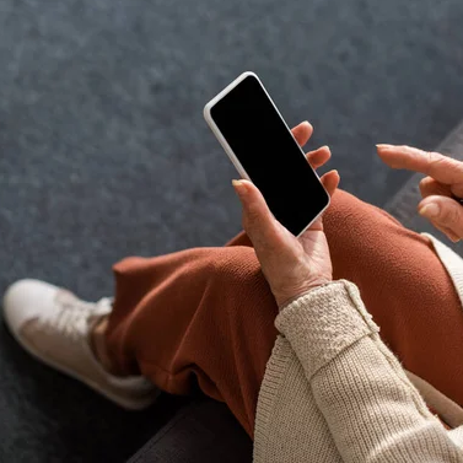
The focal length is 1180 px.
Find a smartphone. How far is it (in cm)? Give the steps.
Position in the image: (267, 152)
Edges: (226, 87), (312, 222)
Apparent size = √((312 − 226)² + (222 − 87)²) = 160 px
Actual size ≈ 15.3 cm
Depth = focal length × actual size ÷ apparent size = 1180 × 15.3 ÷ 160 = 112.8 cm
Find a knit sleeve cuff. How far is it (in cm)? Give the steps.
Position in the image: (324, 323)
Edges: (291, 345), (360, 300)
Apparent size = √((360 − 291)² + (345 − 300)²) = 82 px
Actual size ≈ 7.4 cm
Depth = focal length × actual size ÷ apparent size = 1180 × 7.4 ÷ 82 = 106.5 cm
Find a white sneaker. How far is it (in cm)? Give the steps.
Position in the image: (69, 339)
Edges: (10, 286), (145, 407)
Apparent size = √((145 − 10)² + (407 − 286)²) = 181 px
Actual size ≈ 22.1 cm
Depth = focal length × actual size ÷ apparent size = 1180 × 22.1 ÷ 181 = 144.1 cm
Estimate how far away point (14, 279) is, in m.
1.510
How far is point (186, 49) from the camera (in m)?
1.708
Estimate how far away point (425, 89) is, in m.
1.768
